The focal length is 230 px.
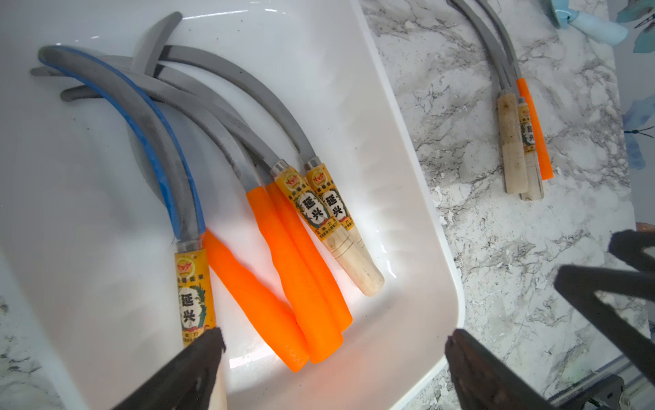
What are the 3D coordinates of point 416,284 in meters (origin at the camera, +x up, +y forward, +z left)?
(-0.075, 0.241, -0.091)

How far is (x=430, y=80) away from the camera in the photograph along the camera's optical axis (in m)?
0.292

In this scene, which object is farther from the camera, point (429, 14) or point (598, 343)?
point (598, 343)

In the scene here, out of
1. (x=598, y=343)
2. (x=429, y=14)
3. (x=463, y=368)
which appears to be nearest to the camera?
(x=463, y=368)

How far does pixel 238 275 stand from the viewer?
0.638ft

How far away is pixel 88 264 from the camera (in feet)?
0.558

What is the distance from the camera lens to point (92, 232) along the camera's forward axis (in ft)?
0.563

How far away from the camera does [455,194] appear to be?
297mm

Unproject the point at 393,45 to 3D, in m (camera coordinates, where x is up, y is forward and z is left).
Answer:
(0.183, 0.276, -0.077)

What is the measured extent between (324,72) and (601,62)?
0.568 meters

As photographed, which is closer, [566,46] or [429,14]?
[429,14]

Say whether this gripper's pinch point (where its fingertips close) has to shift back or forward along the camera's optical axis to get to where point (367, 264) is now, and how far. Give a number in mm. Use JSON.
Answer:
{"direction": "forward", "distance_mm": 107}

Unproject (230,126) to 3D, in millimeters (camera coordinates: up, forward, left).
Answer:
(66, 199, 87)

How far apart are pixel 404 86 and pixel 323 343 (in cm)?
27.5

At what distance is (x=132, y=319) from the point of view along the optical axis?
0.178m

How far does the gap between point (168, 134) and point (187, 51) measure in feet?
0.250

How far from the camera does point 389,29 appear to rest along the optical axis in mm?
275

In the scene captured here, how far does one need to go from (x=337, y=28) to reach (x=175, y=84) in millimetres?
145

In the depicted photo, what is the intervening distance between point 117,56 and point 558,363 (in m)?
0.638

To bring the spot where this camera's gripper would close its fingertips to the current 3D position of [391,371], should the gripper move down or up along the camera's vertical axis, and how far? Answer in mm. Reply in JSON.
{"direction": "down", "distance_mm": 81}

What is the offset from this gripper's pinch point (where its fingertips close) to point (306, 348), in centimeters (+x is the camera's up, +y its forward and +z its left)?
(-6.0, 9.7, 1.9)

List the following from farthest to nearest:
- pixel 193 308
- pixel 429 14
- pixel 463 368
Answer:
1. pixel 429 14
2. pixel 193 308
3. pixel 463 368

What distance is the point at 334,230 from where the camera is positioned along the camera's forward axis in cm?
20.0

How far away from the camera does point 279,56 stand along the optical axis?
0.225 m

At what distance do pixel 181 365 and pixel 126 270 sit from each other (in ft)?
0.505

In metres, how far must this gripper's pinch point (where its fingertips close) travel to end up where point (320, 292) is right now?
0.110

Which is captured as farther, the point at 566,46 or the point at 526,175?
the point at 566,46
